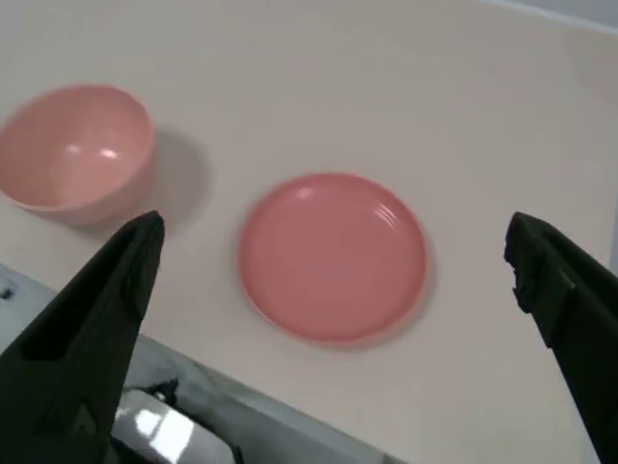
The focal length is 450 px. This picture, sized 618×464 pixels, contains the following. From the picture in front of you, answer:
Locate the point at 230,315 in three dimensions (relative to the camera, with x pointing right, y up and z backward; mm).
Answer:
(-69, -73, -387)

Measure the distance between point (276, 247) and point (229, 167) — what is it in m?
0.106

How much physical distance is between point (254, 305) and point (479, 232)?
0.725ft

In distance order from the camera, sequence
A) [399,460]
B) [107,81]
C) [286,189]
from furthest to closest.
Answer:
1. [107,81]
2. [286,189]
3. [399,460]

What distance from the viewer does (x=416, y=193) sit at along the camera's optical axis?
0.442 m

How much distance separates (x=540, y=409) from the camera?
13.79 inches

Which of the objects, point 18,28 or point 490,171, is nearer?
point 490,171

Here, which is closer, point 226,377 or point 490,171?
point 226,377

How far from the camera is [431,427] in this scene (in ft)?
1.132

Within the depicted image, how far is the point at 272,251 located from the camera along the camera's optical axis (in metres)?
0.411

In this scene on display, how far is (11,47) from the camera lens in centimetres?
55.1

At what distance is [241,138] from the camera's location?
47.5 cm

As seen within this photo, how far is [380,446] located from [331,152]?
280 millimetres

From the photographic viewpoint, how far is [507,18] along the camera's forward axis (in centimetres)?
55.9

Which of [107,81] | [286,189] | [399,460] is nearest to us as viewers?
[399,460]

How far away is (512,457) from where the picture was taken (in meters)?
0.335

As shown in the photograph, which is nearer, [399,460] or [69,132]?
[399,460]

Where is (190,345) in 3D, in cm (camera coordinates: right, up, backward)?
(-10.0, -9.6, -37.5)

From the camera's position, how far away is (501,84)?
0.509m

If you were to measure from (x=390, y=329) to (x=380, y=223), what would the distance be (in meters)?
0.101

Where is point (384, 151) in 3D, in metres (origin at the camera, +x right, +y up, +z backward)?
(0.079, 0.084, -0.466)

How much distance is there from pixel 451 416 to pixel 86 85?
0.436 m

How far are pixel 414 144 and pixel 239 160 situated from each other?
0.184 m
